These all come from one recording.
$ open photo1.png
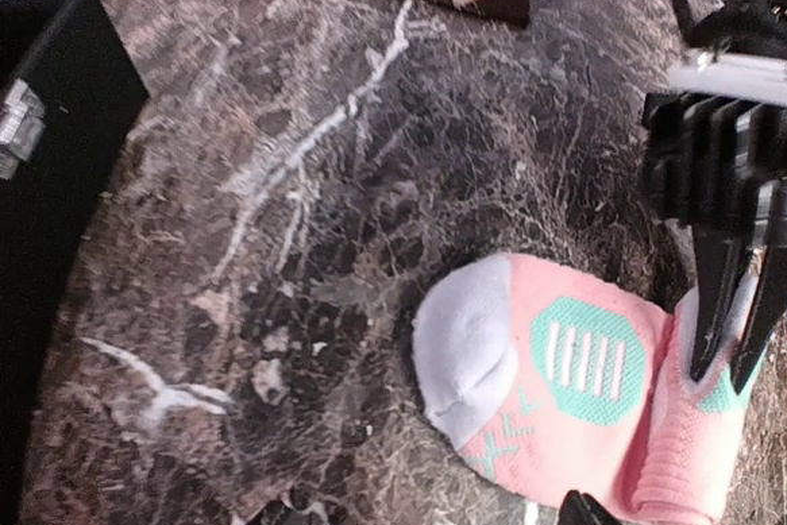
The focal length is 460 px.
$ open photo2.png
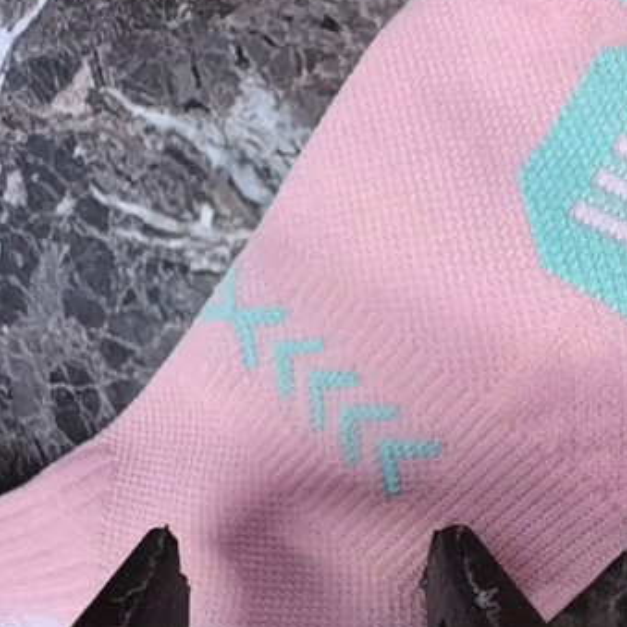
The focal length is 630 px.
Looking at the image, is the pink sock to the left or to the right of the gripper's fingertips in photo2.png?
Right
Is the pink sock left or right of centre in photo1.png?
Right
